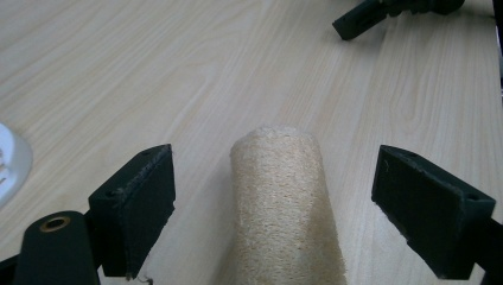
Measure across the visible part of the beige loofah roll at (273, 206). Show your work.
Actual span ≈ 4.4 cm
Endpoints: (237, 208), (330, 204)
Apparent span = √((330 - 237)² + (208 - 204)²) = 93 px
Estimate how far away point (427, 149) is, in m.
0.185
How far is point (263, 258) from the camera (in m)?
0.102
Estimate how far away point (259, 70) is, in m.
0.219
